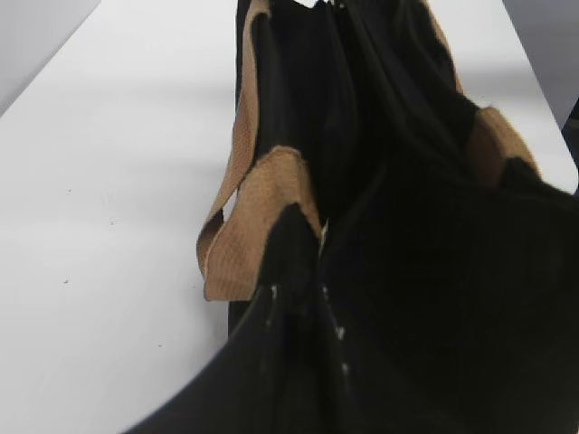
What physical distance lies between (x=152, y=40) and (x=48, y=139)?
0.21 m

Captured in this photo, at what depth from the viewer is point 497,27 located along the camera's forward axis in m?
0.52

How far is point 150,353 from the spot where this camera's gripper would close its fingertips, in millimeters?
212

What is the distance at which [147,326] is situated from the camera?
12.29 inches

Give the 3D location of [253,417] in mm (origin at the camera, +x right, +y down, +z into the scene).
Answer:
(-5, 31, 64)

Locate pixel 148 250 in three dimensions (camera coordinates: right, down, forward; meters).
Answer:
(-0.113, 0.038, 0.359)

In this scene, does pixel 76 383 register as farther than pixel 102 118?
No

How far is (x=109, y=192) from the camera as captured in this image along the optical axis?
409 mm

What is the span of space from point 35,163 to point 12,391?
23.8cm

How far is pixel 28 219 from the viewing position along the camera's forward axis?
15.54 inches

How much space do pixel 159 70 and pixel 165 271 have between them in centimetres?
29.8

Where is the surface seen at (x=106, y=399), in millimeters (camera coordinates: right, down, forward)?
(-114, 122, 279)

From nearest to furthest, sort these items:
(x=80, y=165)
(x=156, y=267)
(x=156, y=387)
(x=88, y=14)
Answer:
(x=156, y=387)
(x=156, y=267)
(x=80, y=165)
(x=88, y=14)

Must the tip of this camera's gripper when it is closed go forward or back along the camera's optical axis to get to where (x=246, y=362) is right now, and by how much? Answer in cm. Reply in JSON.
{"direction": "back", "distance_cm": 3.8}

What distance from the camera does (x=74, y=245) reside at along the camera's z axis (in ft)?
1.21

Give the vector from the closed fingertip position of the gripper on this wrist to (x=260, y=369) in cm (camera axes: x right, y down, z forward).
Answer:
(-0.8, -0.6, -4.1)

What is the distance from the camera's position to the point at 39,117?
50.1cm

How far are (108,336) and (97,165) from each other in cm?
19.3

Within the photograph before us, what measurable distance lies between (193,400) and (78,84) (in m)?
0.56

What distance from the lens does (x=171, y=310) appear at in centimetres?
32.0

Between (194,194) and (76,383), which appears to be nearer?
(76,383)

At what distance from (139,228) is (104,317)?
0.08m

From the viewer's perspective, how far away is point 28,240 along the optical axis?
0.38 meters

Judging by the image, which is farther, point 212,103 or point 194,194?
point 212,103

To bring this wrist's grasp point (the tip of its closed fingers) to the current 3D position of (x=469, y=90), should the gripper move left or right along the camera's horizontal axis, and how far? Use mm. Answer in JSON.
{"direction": "right", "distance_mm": 179}

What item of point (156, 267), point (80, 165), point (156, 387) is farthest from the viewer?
point (80, 165)

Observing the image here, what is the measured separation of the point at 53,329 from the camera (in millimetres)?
316
